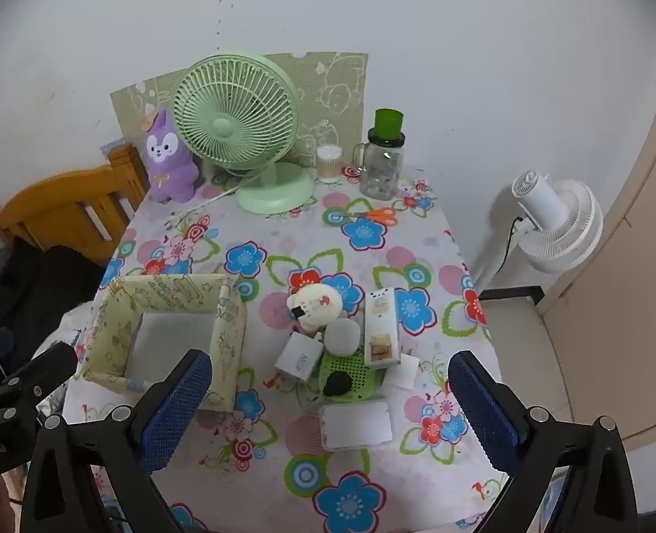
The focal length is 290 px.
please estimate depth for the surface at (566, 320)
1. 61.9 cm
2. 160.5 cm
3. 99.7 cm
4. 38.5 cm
3. 99.7 cm
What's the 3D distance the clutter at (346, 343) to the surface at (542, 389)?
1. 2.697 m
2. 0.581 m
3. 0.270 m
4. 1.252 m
4. 1.252 m
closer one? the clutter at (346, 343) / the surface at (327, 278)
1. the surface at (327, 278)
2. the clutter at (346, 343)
2. the clutter at (346, 343)
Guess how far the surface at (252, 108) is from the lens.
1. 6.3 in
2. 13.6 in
2. 13.6 in
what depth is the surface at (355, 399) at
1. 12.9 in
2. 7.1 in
1. 12.9 in
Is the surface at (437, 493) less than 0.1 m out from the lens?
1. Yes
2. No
2. No
